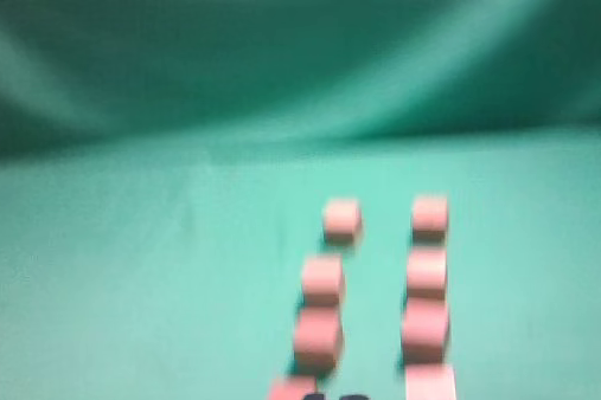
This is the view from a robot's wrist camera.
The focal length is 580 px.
### From this photo, how wide is the cubes? I need it in inches.
1.2

### What's the physical length of the cubes? I need it in inches.
1.7

### Find the distance between the cubes seen at x=426, y=329 and the table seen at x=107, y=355. I need it in inches.
9.5

